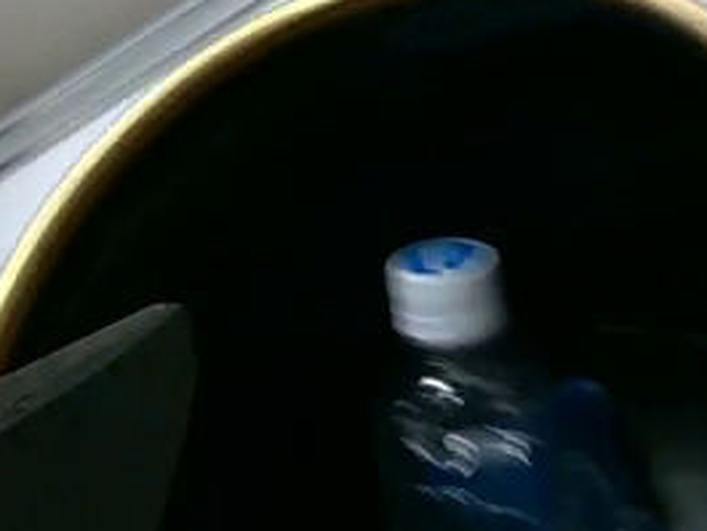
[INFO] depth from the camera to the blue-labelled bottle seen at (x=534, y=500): 13 inches
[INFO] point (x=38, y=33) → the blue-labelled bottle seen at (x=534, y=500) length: 22 inches
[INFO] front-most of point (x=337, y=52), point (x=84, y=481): Point (x=84, y=481)
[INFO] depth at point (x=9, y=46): 30 inches
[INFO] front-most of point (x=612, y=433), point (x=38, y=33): Point (x=612, y=433)
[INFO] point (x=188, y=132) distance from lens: 12 inches
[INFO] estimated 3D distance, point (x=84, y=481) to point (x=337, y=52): 8 inches
